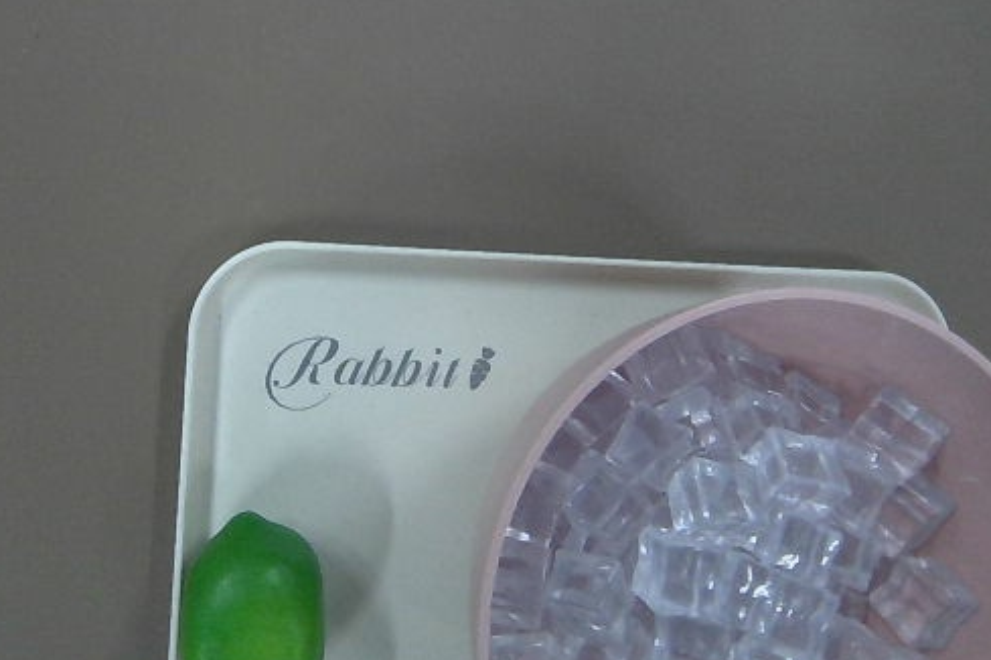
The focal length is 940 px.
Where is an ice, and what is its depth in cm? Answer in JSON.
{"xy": [923, 600], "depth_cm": 32.4}
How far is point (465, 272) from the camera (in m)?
0.360
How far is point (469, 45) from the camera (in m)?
0.366
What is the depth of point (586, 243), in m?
0.370
